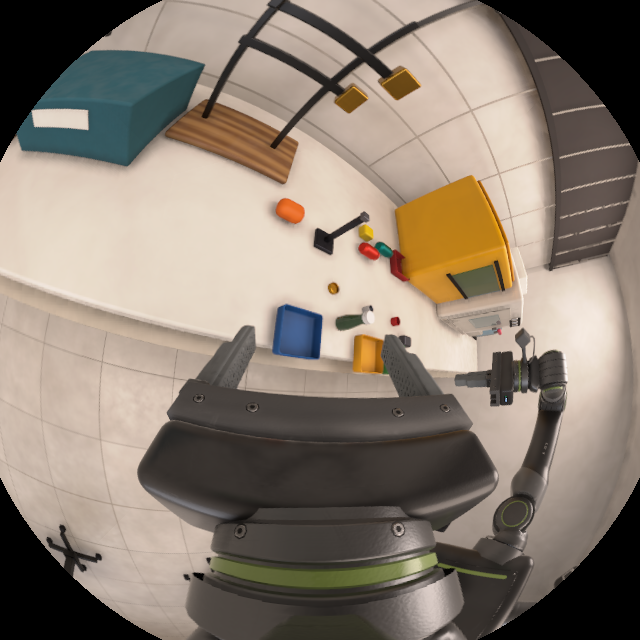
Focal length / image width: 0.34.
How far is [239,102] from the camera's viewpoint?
49.5cm

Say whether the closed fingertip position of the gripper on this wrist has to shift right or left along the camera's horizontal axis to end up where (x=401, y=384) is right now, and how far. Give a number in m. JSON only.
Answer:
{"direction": "right", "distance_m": 0.050}

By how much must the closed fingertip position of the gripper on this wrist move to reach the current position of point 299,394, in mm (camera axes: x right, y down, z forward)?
(-148, 520, 1319)

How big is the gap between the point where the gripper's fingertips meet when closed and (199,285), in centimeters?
34.9

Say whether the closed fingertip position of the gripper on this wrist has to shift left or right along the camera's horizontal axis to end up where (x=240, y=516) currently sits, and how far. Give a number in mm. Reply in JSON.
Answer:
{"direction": "left", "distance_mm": 18}

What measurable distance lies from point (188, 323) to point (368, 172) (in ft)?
4.377

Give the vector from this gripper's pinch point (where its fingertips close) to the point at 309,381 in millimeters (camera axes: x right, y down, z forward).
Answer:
(-78, 441, 1392)

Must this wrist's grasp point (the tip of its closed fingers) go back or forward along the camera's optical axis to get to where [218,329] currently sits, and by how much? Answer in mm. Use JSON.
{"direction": "forward", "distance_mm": 244}

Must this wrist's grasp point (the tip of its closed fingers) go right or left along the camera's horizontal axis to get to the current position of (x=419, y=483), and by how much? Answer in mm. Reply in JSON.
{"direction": "right", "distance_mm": 26}

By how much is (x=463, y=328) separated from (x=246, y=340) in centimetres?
156.3

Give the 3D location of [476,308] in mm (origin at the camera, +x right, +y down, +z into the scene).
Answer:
(860, -63, 965)

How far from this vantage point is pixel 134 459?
2.283ft

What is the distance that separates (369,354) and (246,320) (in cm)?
41.9

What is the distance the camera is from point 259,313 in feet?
1.553

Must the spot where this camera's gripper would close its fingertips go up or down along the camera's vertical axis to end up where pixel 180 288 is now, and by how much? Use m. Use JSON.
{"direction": "up", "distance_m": 0.080}

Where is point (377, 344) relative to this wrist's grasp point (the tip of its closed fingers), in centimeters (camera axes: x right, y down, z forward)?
(19.7, 6.7, 55.3)

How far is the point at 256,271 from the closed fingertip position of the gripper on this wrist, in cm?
37.7

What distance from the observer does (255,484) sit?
0.040m

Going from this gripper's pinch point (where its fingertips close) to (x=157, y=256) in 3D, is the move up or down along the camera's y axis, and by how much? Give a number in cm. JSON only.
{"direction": "up", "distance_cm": 14.6}

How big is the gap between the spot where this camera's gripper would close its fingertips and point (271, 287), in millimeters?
372
